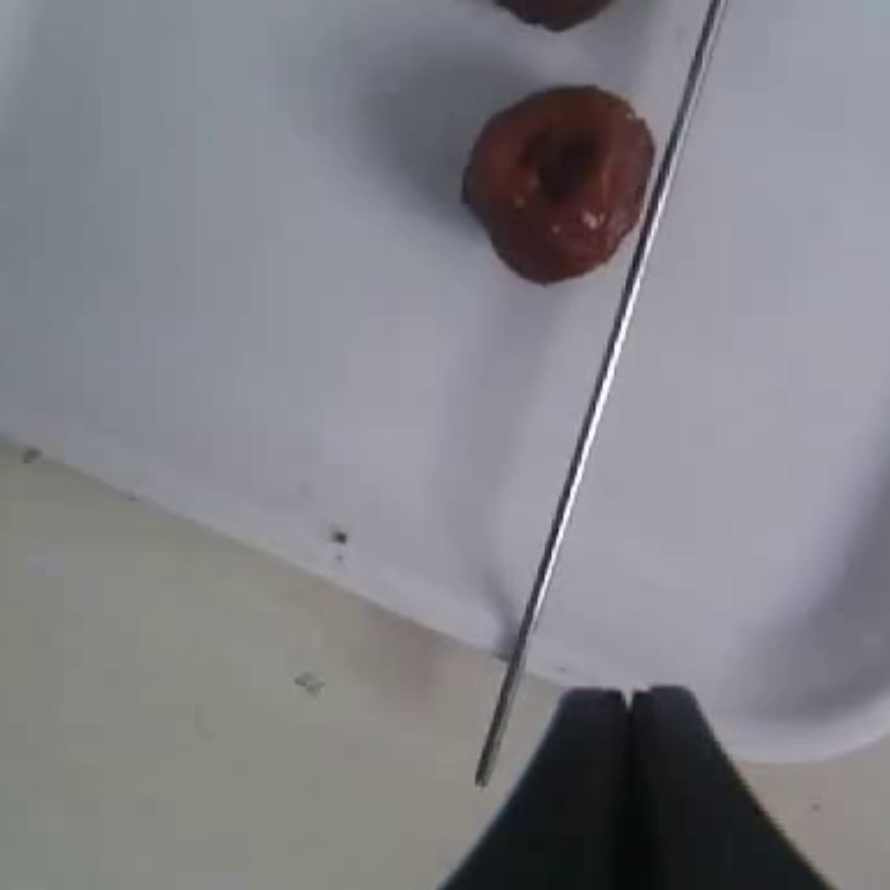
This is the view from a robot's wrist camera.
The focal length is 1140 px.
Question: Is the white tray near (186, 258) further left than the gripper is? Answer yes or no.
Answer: Yes.

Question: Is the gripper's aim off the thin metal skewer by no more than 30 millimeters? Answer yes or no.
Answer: No.

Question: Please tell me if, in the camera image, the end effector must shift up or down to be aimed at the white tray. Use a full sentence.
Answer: To face the white tray head-on, the arm should shift in its camera frame up.

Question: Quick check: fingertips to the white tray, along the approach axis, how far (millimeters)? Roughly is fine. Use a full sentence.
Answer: Depth-wise, along the approach, the white tray lies in front of the fingers by 89 millimeters.

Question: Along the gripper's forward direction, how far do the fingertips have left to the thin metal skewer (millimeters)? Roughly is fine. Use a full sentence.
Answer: Along where the gripper points, the separation between its tips and the thin metal skewer is 83 millimeters.

